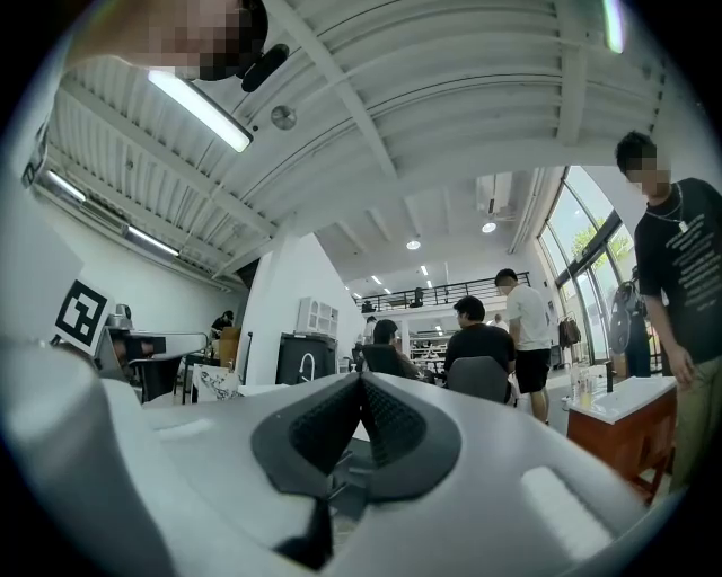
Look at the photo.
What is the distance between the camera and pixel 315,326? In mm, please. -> Estimated at 3140 mm.
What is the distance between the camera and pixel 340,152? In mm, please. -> Estimated at 1349 mm.
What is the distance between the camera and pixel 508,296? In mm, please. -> Estimated at 1221 mm.
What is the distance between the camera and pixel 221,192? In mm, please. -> Estimated at 1585 mm.
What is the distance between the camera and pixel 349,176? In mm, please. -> Estimated at 1595 mm.
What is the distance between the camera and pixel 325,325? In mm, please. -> Estimated at 3443 mm.
